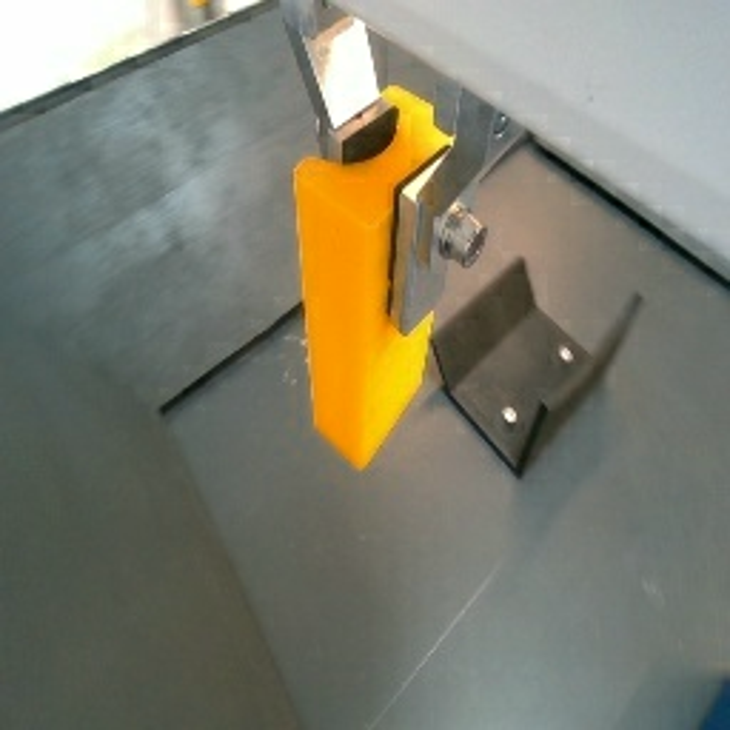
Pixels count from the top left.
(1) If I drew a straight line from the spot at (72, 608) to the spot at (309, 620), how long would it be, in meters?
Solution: 0.144 m
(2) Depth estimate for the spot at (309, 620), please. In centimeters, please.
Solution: 30.9 cm
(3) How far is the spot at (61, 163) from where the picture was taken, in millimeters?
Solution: 354 mm
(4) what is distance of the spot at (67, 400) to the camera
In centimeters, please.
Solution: 31.9 cm
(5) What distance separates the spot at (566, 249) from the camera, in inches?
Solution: 18.7 in
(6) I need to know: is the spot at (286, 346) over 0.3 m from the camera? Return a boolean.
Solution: true
